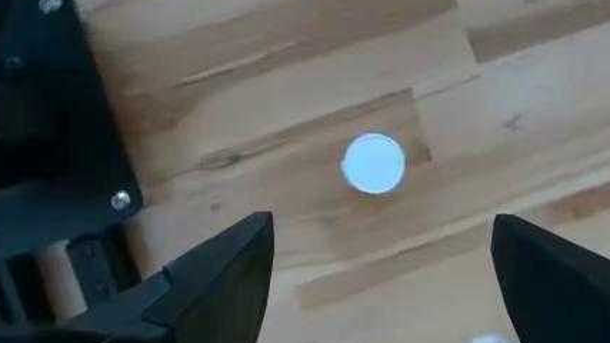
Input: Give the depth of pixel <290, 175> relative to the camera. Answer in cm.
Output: 26.5 centimeters
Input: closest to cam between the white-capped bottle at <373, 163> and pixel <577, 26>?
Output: The white-capped bottle at <373, 163>
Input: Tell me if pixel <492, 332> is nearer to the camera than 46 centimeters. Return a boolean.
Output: True
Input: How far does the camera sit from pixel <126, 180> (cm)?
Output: 24.7 centimeters
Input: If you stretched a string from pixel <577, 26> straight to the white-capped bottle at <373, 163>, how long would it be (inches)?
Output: 6.1 inches
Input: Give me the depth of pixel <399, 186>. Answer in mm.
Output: 261 millimeters
